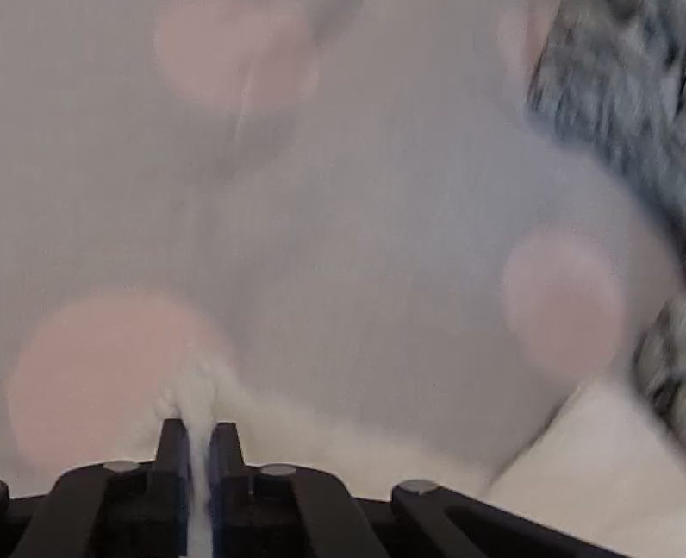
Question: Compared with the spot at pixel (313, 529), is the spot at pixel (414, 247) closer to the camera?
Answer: no

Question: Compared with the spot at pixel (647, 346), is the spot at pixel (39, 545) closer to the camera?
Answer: yes

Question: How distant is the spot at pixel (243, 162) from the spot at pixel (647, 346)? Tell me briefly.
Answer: Best guess: 7.8 inches.

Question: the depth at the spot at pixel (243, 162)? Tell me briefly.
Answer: Maybe 9.4 inches.

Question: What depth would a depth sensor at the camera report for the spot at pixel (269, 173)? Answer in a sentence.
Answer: The spot at pixel (269, 173) sits about 9.5 inches away.

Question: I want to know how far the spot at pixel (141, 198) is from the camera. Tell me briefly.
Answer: About 8.6 inches.

